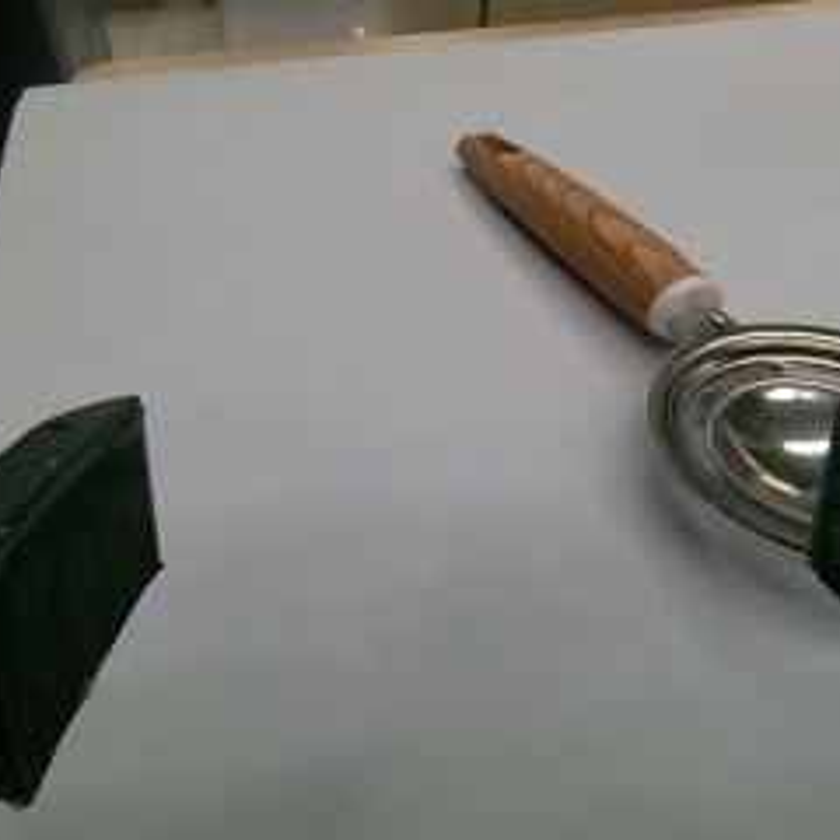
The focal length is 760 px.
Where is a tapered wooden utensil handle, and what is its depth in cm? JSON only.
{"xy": [624, 260], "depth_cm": 19.5}
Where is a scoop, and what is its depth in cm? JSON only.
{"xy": [747, 386], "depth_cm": 16.5}
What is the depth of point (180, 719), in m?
0.131
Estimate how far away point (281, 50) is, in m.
0.430
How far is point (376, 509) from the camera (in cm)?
16.3
